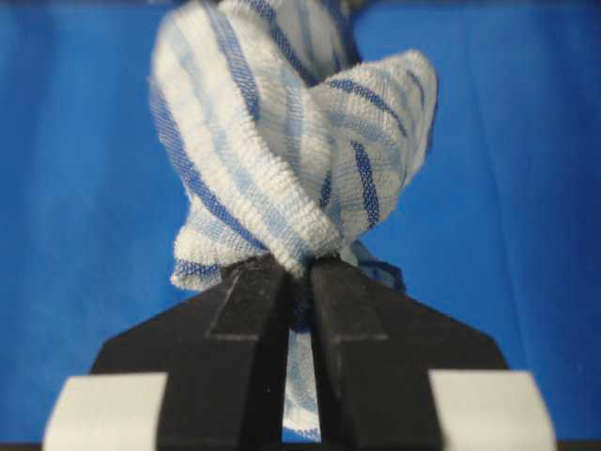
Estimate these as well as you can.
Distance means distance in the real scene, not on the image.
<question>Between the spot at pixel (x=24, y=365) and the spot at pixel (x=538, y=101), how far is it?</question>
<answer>About 493 mm.</answer>
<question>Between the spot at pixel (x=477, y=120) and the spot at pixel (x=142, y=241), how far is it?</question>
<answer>About 318 mm.</answer>
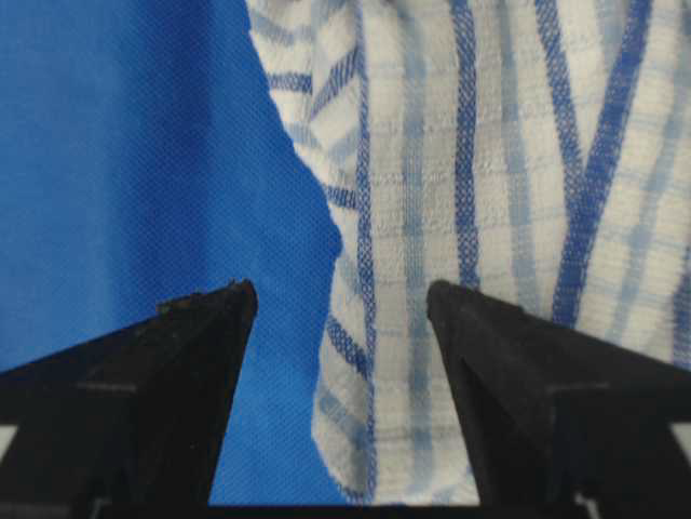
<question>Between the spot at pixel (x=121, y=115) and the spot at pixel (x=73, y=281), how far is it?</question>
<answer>About 51 mm.</answer>
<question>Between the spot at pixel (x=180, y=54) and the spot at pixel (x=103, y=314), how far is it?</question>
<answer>About 79 mm.</answer>
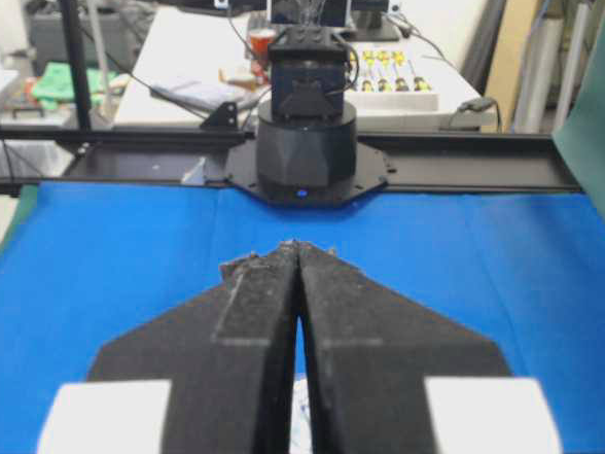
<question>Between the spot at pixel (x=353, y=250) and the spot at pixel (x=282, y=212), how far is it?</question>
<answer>About 101 mm.</answer>
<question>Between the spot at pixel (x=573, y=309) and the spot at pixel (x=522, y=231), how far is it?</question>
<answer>About 126 mm.</answer>
